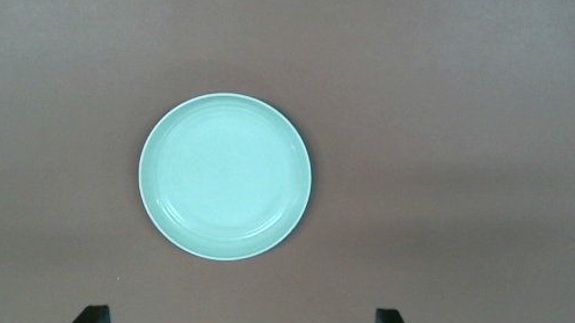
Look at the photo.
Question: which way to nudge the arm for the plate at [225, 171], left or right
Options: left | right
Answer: left

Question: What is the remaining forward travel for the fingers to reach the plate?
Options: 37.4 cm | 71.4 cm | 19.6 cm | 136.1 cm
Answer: 37.4 cm

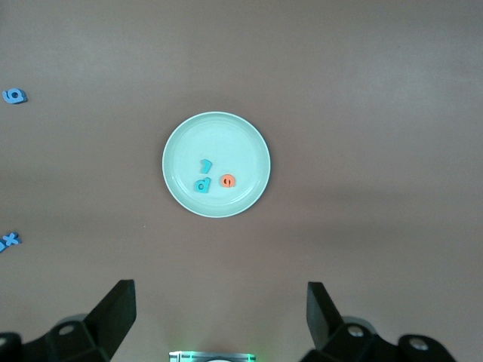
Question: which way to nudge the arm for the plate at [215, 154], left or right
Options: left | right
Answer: left

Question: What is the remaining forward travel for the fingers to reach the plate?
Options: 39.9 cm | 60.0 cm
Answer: 39.9 cm

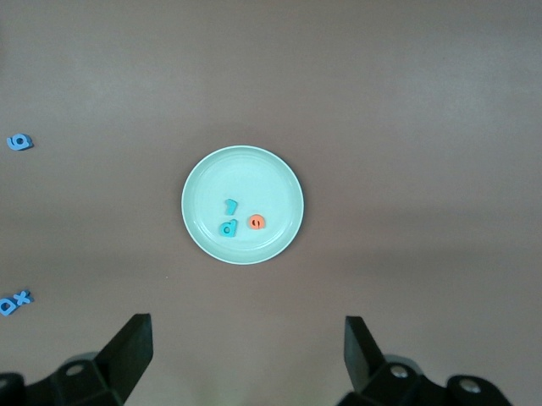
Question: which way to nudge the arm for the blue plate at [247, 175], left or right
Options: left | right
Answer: left

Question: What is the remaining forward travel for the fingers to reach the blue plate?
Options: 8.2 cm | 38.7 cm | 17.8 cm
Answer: 38.7 cm

